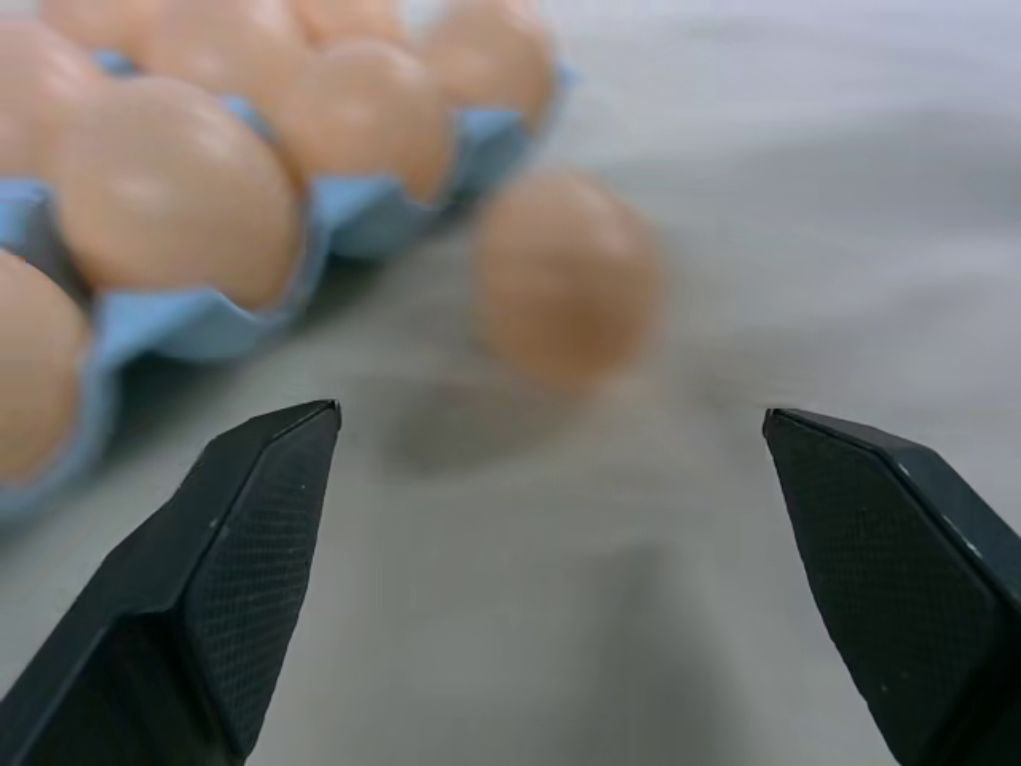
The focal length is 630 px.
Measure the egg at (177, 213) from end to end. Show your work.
True size ≈ 4.1 cm
Edge pixels: (168, 290), (194, 87)
Size in the image = √((194 - 168)² + (290 - 87)²) = 205 px
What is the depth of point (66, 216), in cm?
11.3
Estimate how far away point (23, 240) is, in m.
0.117
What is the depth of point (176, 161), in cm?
11.3
